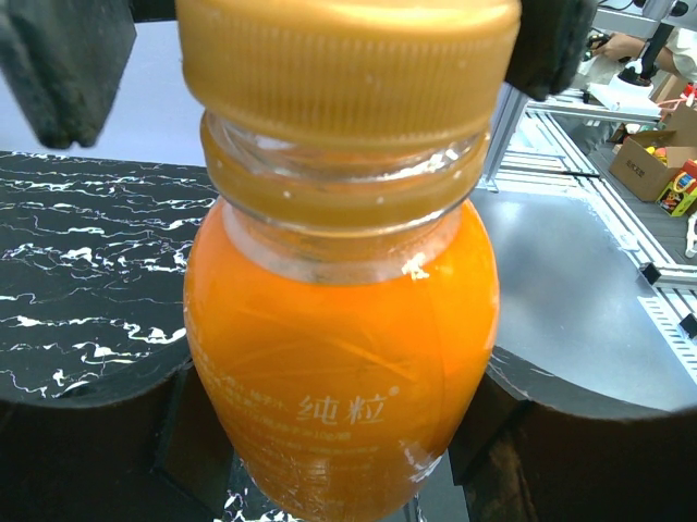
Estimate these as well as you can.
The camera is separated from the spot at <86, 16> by 1.8 in.
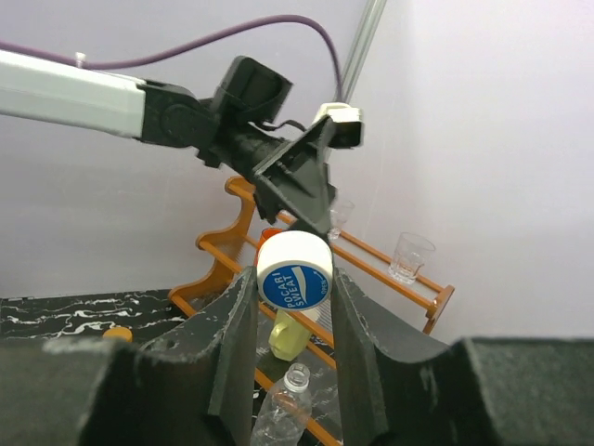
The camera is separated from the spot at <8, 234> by 27.1 in.
